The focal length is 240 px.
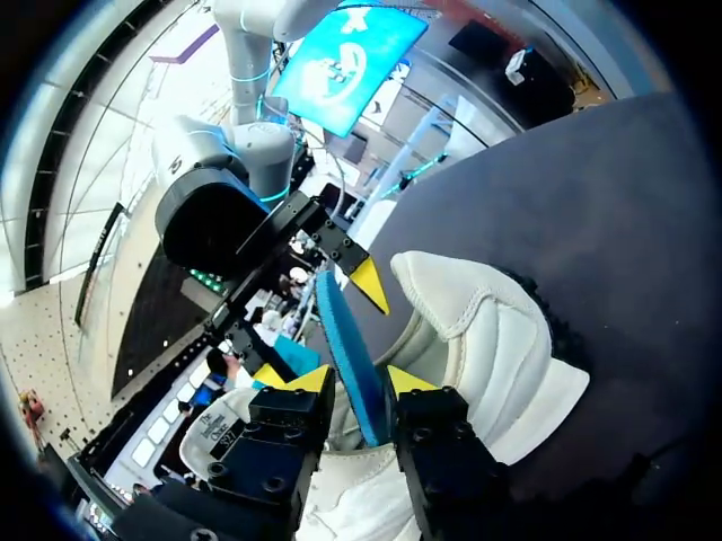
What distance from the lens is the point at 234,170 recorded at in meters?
0.196

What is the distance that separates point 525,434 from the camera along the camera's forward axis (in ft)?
0.263

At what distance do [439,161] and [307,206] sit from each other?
3988 millimetres

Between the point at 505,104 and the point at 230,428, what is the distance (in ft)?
6.659

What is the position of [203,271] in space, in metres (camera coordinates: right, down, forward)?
(-0.115, -0.004, 0.151)

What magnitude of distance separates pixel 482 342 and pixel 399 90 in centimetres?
388.1

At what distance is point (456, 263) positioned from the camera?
98mm

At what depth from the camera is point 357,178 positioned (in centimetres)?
598.8

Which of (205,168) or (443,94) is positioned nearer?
(205,168)

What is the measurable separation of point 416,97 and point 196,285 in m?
7.231

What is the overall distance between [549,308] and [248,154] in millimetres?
354

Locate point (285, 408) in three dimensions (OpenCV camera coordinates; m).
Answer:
(-0.022, 0.041, 0.063)

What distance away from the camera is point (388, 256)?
1.994 feet

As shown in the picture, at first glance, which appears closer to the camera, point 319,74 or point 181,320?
point 319,74

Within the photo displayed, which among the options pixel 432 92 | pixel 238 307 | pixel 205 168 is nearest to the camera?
pixel 205 168

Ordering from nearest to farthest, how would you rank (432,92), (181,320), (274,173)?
(274,173), (432,92), (181,320)

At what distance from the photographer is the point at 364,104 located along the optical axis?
1.215 metres

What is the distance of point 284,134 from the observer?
10.87 inches

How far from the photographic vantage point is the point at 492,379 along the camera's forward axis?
3.02 inches

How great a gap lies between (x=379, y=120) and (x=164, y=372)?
813.6 cm

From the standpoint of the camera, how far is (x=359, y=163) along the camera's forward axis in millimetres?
5593

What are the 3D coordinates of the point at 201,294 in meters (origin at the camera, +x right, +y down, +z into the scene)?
(-4.804, 0.573, 6.128)

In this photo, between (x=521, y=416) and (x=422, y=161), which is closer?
(x=521, y=416)
